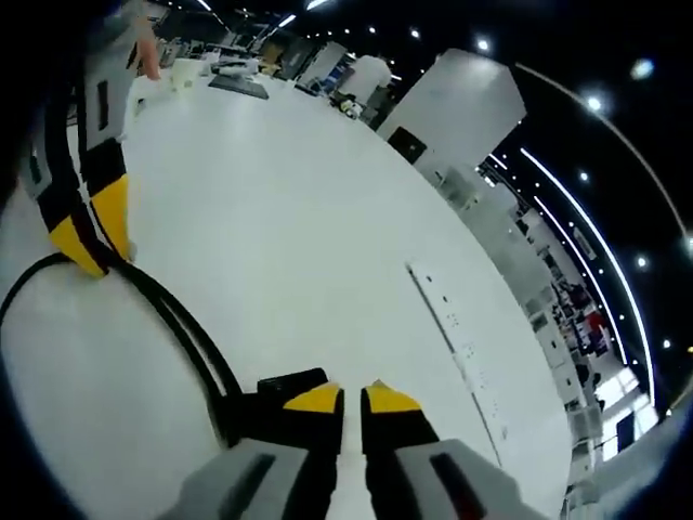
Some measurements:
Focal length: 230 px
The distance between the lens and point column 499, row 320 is 40.3 centimeters.
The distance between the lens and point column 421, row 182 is 81.5 centimeters.
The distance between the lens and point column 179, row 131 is 20.0 centimeters.
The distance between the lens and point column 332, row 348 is 15.6 centimeters.
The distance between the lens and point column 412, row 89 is 240.5 centimeters.
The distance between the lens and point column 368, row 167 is 50.9 centimeters.
